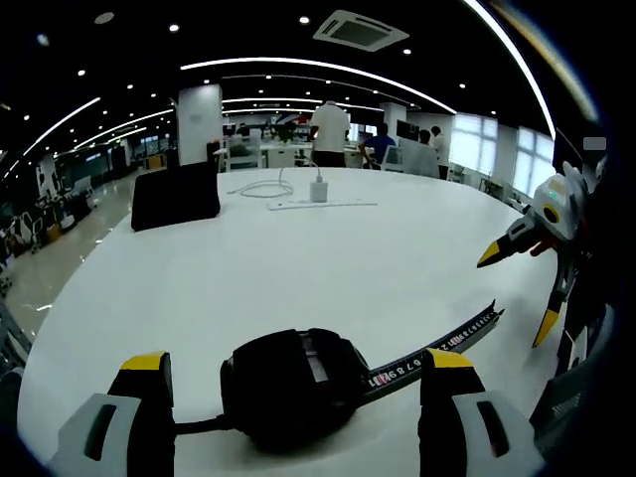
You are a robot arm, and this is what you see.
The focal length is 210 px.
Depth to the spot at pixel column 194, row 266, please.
27.6 cm
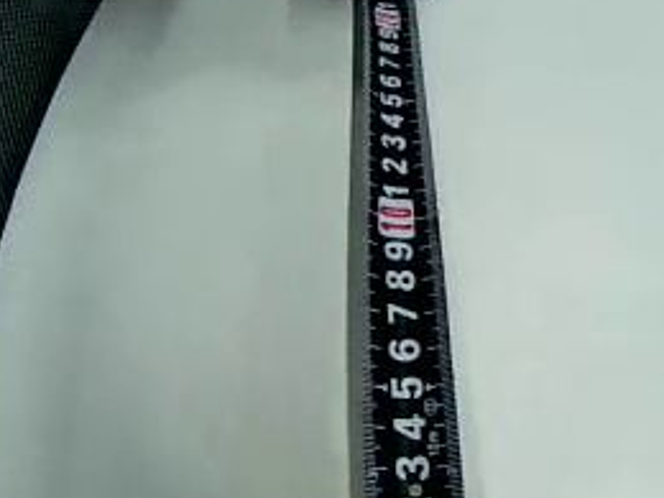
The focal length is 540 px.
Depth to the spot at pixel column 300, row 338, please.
15.3 cm
